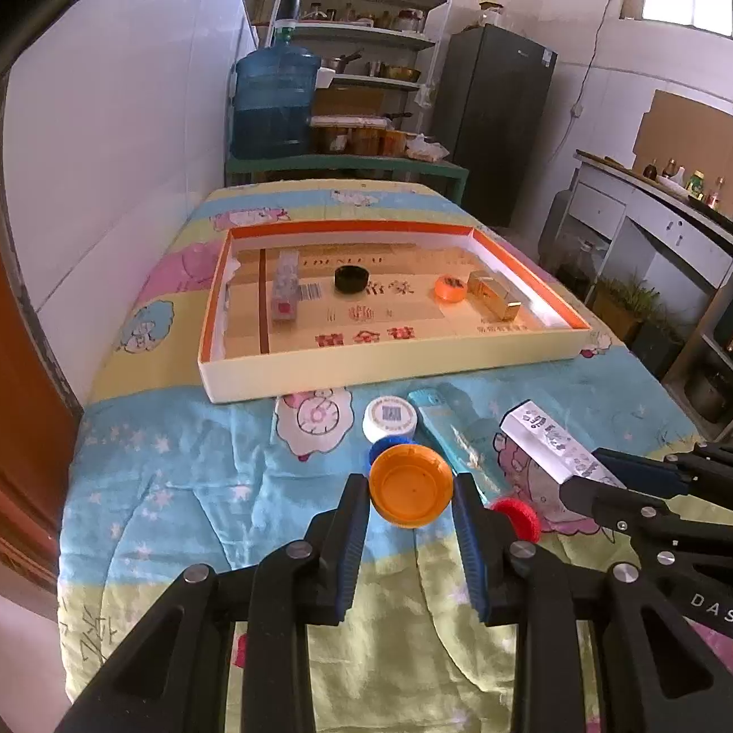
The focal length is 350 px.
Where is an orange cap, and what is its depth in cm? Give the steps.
Pixel: (410, 485)
Endpoints: (407, 528), (413, 443)
Size in pixels = √((413 − 407)² + (528 − 443)²) = 85 px
Actual size ≈ 3.1 cm
Depth = focal length × actual size / size in pixels = 350 × 3.1 / 85 = 12.8 cm
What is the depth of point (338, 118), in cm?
83.9
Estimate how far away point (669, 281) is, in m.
1.200
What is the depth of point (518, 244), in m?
2.127
